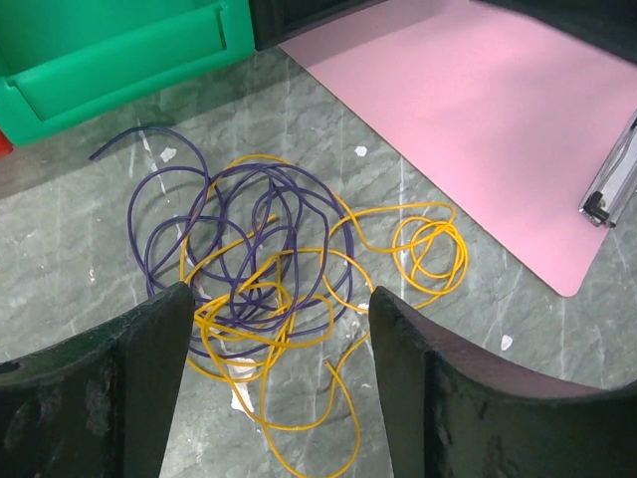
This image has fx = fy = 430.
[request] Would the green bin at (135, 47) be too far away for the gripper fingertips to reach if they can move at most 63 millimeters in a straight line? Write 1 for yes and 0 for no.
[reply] 1
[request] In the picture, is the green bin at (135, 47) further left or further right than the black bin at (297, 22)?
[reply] Left.
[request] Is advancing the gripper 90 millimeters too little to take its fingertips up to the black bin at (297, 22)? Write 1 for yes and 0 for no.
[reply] 1
